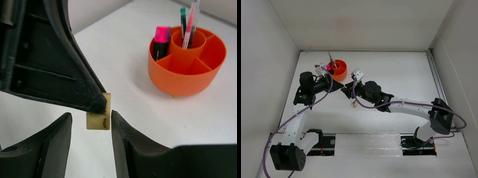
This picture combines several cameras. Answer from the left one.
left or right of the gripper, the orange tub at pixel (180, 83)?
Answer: Right.
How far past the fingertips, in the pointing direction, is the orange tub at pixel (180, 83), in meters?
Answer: About 0.151 m.
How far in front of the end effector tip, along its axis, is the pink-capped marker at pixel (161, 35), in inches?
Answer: About 9.8 in.
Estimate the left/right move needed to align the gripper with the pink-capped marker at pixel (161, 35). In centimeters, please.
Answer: Right: 14.3 cm.
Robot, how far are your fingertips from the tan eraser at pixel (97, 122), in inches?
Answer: About 0.3 in.
